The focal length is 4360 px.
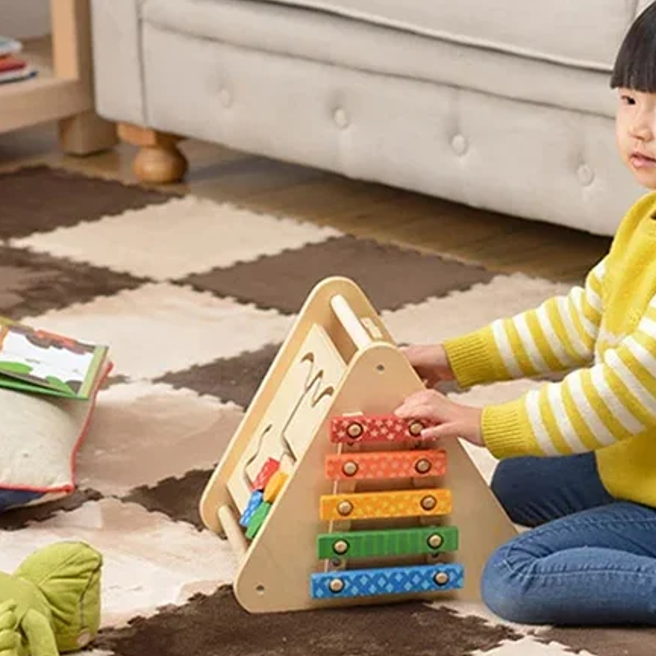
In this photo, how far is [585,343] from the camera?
3639 mm

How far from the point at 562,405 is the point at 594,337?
0.84 feet

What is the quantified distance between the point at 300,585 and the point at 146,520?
0.41m

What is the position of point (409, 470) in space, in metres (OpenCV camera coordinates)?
(0.06, 0.11, 3.40)

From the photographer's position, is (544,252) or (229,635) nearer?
(229,635)

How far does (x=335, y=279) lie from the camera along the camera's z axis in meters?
3.65

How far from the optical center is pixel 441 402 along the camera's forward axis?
3.39 m

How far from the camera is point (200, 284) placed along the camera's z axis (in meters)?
5.06

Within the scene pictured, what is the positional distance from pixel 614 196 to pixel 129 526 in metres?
1.26

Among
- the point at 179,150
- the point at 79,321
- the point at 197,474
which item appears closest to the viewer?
the point at 197,474

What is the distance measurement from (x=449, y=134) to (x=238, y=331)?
1.88ft

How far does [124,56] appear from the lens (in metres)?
5.86

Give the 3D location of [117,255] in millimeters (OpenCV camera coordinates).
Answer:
(-255, -88, 5282)

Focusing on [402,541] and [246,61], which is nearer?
[402,541]

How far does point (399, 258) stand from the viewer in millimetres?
5177

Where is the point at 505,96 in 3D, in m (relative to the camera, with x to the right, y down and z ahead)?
(0.21, -0.27, 5.05)

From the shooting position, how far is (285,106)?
5.54 meters

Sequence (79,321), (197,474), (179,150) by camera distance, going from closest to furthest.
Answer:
(197,474) < (79,321) < (179,150)

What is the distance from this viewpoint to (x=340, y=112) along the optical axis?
213 inches

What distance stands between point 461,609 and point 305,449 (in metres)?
0.20

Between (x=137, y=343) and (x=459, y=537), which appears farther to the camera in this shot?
(x=137, y=343)

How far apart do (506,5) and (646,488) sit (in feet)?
5.01

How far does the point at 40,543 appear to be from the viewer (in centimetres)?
370
